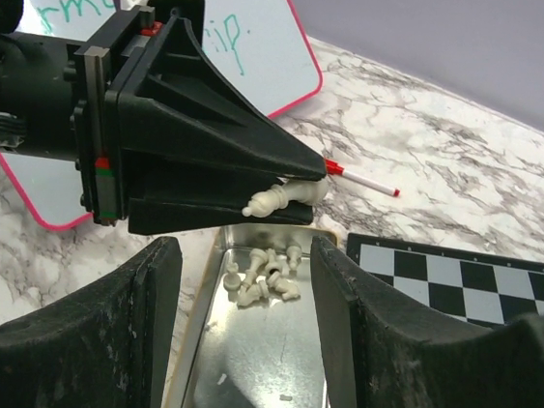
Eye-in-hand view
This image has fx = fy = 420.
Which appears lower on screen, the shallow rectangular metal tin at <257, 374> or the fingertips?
the shallow rectangular metal tin at <257, 374>
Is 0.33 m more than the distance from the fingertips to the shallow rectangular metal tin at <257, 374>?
yep
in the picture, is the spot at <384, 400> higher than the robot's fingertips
nope
